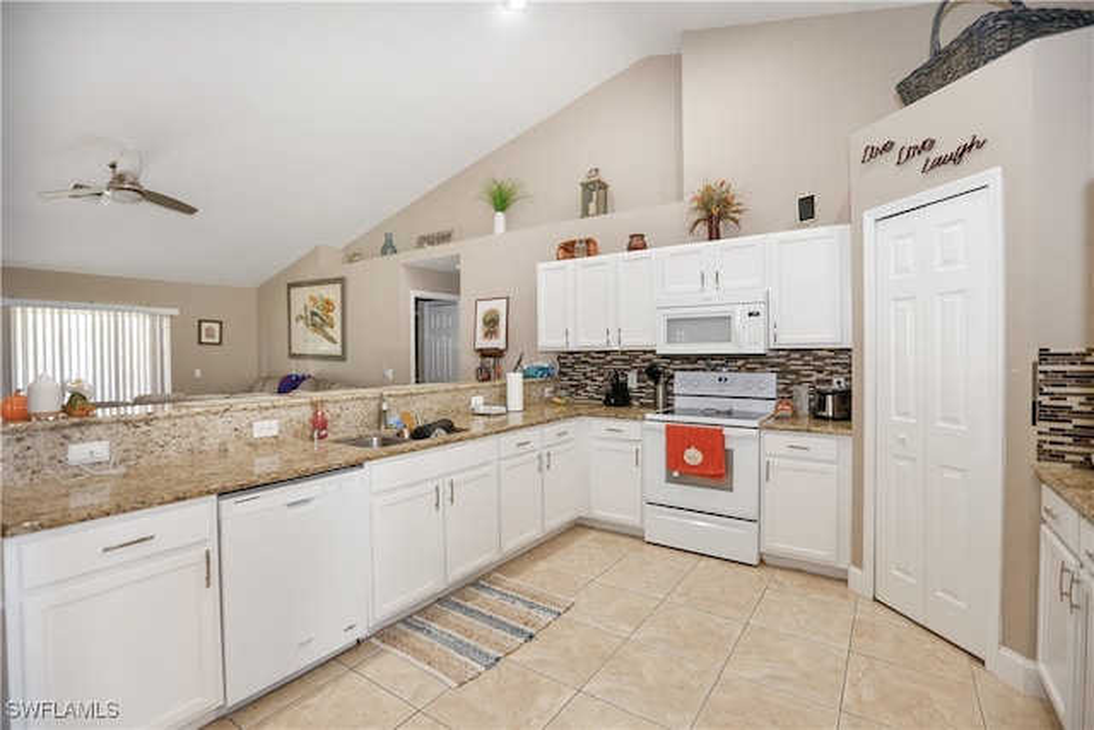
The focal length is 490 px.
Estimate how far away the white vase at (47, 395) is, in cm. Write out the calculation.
Edges: (44, 373), (44, 417)
Actual size ≈ 17.6 cm
Size in pixels = 417 − 373 = 44 px
Depth = focal length × actual size ÷ size in pixels = 490 × 17.6 ÷ 44 = 196.0 cm
